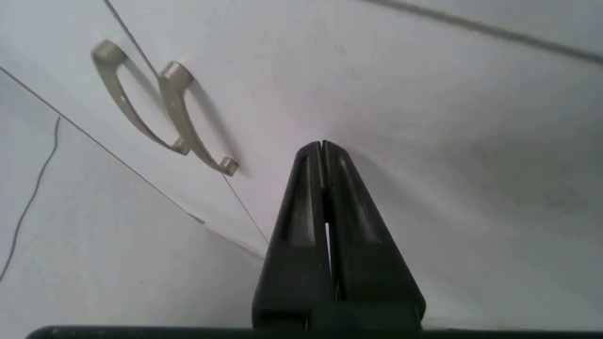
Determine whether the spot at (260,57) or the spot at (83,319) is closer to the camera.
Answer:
the spot at (260,57)
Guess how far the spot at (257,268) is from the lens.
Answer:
around 0.884 meters
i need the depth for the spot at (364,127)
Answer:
around 0.135 meters
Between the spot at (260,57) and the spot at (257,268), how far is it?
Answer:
around 0.831 meters
